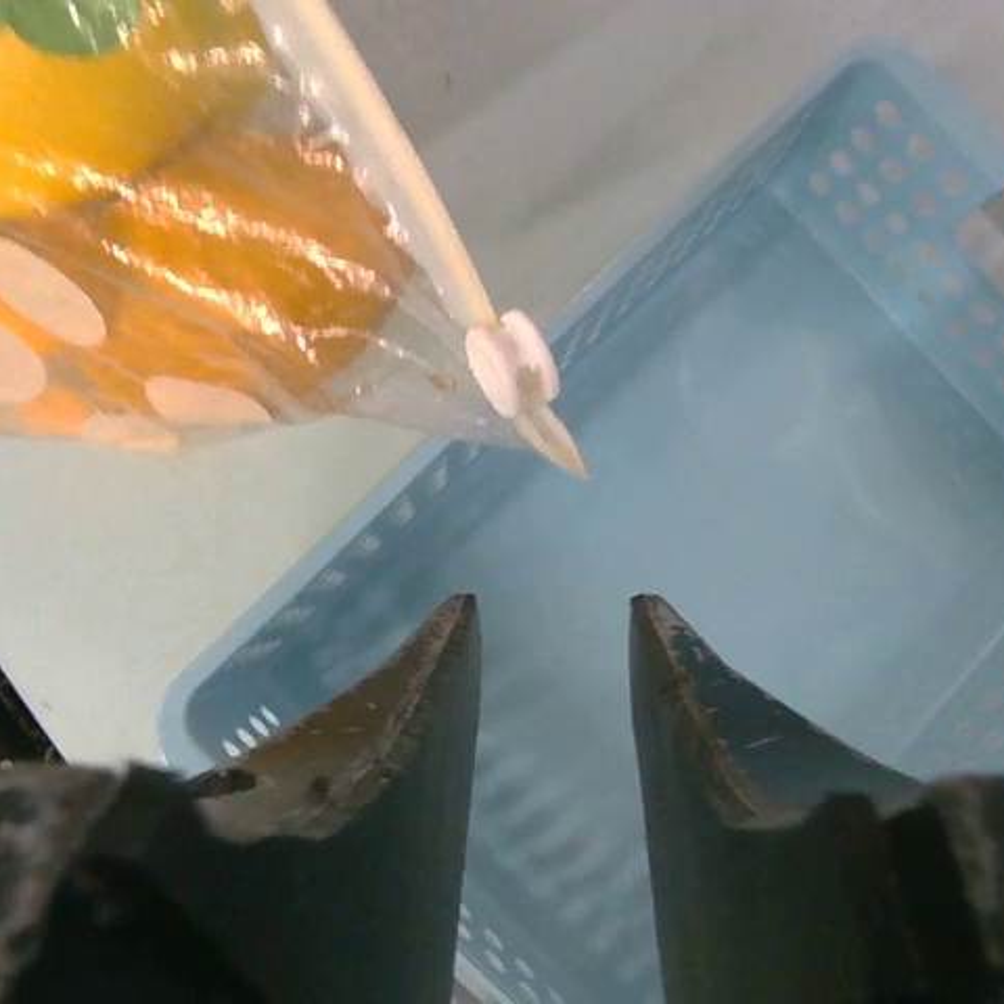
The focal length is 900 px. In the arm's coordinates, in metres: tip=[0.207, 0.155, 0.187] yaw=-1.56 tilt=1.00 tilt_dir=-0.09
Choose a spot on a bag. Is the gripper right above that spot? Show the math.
Bag: pixel (90, 193)
Where the gripper would land: (485, 604)
Offset right in the picture ≈ -0.084 m
Offset up in the picture ≈ 0.076 m
Picture right, in the arm's axes = (cos(yaw), sin(yaw)) = (cos(-1.56), sin(-1.56)) = (0.011, -1.000)
Picture up, in the arm's axes = (-sin(yaw), cos(yaw)) = (1.000, 0.011)
Move = offset right × picture right + offset up × picture up = -0.084 × (0.011, -1.000) + 0.076 × (1.000, 0.011) = (0.075, 0.085) m
Target = tip + move = (0.207, 0.155) + (0.075, 0.085) = (0.282, 0.240) m
Length of the move = √(0.075² + 0.085²) = 0.113 m
Lined up (within 0.02 m)? 0.113 ≥ 0.02, so no
